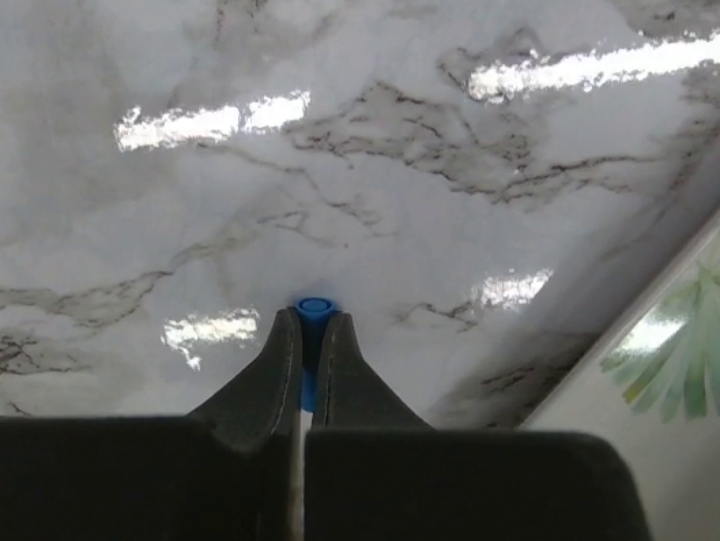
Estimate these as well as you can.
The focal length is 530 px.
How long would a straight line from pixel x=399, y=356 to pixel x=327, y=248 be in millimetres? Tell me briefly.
About 39 millimetres, straight-line.

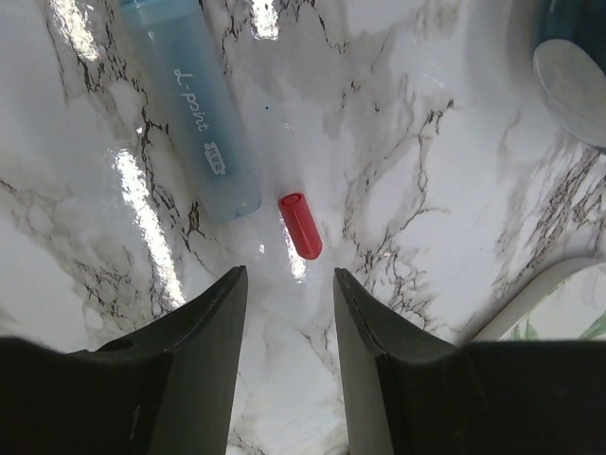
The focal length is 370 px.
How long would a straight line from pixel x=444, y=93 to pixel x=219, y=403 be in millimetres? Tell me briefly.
About 147 millimetres, straight-line.

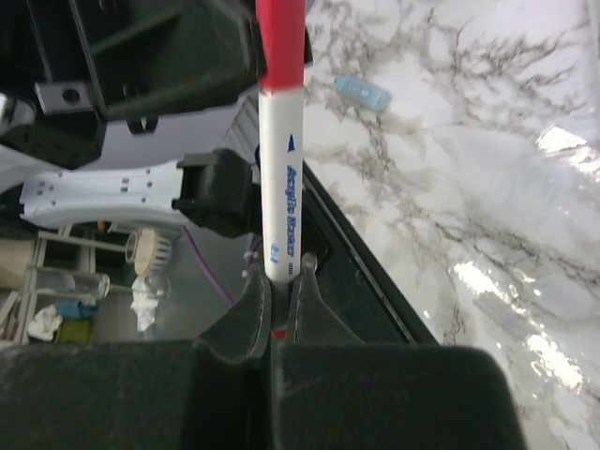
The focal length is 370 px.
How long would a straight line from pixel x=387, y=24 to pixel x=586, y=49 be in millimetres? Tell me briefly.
About 224 millimetres, straight-line.

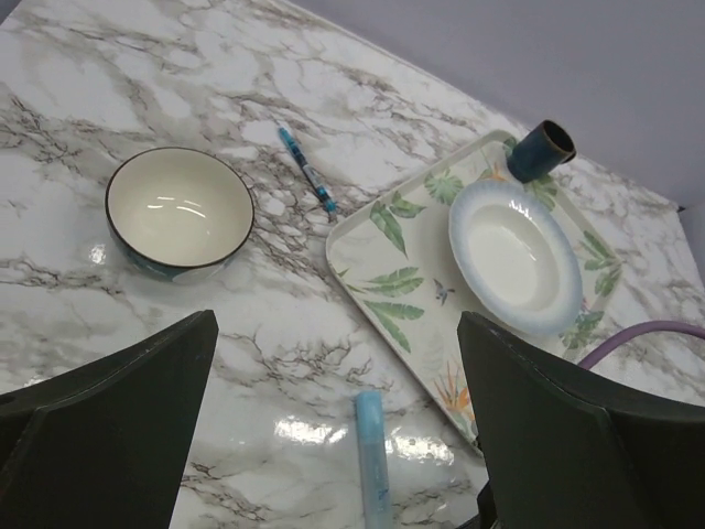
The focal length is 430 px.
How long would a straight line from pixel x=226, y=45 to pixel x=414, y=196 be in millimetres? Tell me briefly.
About 300 millimetres, straight-line.

